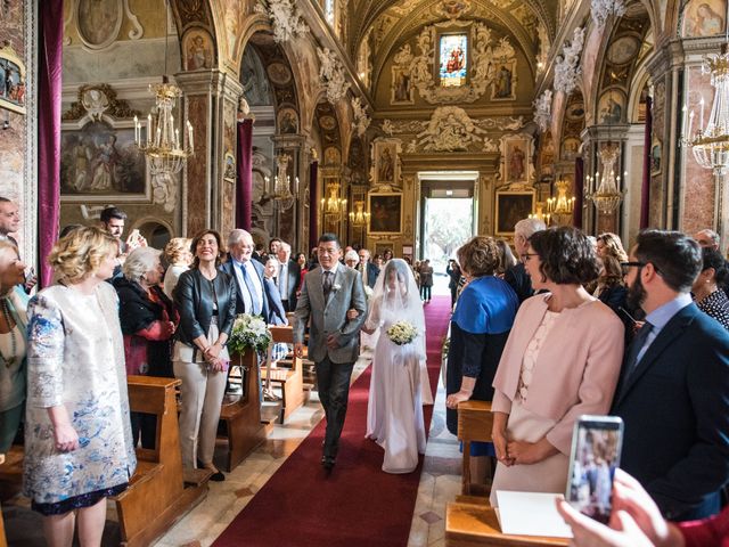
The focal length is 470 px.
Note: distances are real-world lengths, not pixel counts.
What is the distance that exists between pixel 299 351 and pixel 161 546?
188 cm

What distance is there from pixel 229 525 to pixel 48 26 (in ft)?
17.4

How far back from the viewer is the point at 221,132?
866 cm

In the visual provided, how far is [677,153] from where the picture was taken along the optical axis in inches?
282

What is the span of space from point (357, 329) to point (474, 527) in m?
2.56

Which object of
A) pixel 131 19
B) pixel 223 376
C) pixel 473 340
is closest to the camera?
pixel 473 340

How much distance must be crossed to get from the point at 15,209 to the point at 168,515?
272cm

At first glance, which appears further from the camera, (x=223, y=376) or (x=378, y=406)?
(x=378, y=406)

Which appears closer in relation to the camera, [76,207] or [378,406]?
[378,406]

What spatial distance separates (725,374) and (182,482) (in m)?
3.37

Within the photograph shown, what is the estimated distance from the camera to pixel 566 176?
1625cm

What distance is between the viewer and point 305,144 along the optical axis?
1367 centimetres

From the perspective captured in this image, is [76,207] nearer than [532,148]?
Yes

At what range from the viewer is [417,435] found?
15.1 ft

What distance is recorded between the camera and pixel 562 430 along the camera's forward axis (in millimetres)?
1983

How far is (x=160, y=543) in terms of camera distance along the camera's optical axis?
3109 millimetres

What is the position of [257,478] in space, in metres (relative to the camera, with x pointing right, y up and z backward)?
(-0.91, -1.75, -4.05)

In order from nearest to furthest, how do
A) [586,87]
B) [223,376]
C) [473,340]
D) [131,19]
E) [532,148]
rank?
1. [473,340]
2. [223,376]
3. [131,19]
4. [586,87]
5. [532,148]

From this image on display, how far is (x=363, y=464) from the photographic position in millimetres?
4332

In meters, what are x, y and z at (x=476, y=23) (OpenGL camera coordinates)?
(5.07, 11.30, -21.47)

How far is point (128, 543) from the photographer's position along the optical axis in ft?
9.30

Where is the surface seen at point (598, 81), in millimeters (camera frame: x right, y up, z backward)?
(5484, 4496, -11125)

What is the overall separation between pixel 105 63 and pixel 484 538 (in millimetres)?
11983
